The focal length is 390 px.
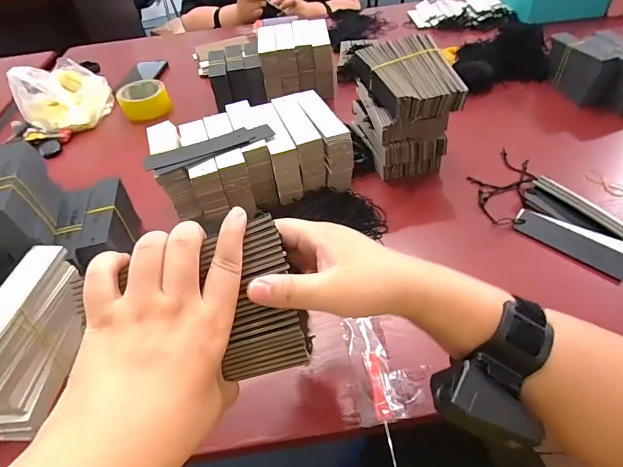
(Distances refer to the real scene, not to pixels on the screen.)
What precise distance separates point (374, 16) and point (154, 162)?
3.142 feet

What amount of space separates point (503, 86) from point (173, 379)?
33.10 inches

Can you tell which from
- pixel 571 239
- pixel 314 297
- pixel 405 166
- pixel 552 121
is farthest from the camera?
pixel 552 121

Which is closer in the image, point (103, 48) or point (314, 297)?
point (314, 297)

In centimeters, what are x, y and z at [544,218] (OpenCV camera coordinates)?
(29.6, -1.9, 48.1)

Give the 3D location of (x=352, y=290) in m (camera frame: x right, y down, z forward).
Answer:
(0.026, 0.036, 0.241)

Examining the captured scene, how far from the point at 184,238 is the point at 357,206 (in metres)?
0.327

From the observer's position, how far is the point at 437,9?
108.6 cm

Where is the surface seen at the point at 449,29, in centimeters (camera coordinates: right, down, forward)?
(37.2, -54.8, 103.1)

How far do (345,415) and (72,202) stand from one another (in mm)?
415

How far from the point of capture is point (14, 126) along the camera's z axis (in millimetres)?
798

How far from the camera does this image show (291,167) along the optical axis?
19.72 inches

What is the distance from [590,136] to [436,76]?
1.238 feet

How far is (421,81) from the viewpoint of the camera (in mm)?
491

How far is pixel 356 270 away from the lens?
244mm

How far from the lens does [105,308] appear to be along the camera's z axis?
8.34 inches

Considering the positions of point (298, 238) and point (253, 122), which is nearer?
point (298, 238)

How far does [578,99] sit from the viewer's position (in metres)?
0.701

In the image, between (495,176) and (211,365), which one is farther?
(495,176)

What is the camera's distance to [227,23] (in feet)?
4.318

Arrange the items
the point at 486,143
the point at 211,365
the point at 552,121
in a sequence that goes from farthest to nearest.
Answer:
1. the point at 486,143
2. the point at 552,121
3. the point at 211,365

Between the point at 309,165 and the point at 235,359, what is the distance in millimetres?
308

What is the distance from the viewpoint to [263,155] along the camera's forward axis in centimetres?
49.1
